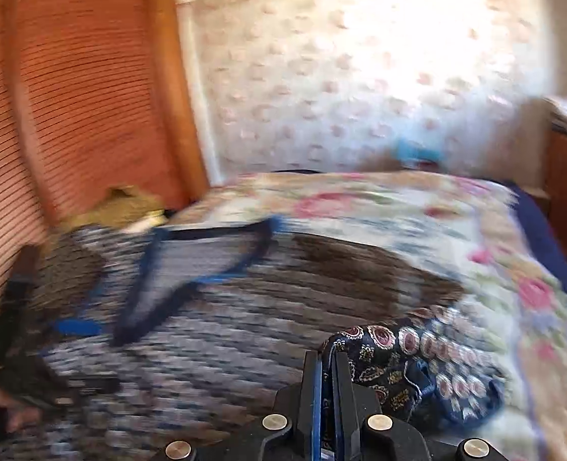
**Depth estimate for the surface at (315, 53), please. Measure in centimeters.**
Around 187.0 cm.

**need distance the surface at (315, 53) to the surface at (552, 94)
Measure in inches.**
Around 62.5 in.

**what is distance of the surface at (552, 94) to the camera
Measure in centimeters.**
Around 130.4 cm.

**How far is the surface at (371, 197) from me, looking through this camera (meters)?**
Around 1.237 m.

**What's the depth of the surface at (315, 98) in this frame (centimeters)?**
Around 201.7 cm.

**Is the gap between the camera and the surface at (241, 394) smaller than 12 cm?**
No.

